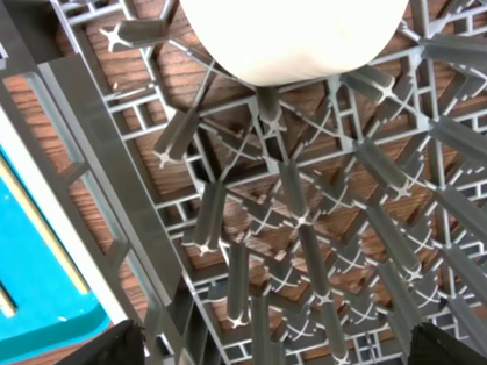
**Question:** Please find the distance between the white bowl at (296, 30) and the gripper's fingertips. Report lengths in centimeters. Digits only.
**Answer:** 10.1

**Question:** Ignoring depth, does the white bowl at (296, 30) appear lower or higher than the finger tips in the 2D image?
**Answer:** higher

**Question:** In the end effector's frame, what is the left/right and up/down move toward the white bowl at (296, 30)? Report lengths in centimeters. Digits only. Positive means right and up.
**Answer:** 0.7, 7.1

